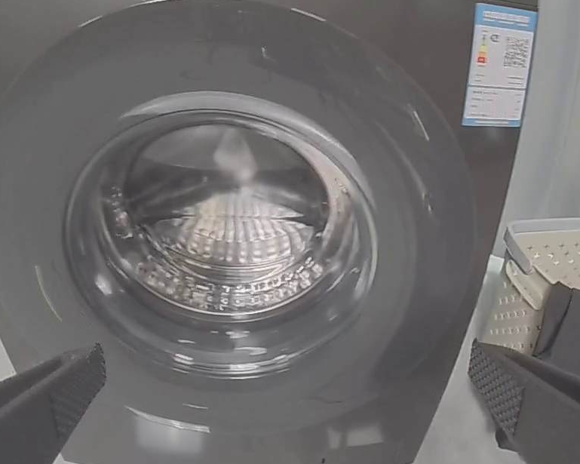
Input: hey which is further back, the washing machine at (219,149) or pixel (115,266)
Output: pixel (115,266)
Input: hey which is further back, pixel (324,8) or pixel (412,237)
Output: pixel (412,237)
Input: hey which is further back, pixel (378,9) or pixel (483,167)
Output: pixel (483,167)
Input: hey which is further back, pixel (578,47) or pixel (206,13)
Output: pixel (578,47)
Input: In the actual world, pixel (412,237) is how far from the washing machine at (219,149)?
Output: 19.4cm
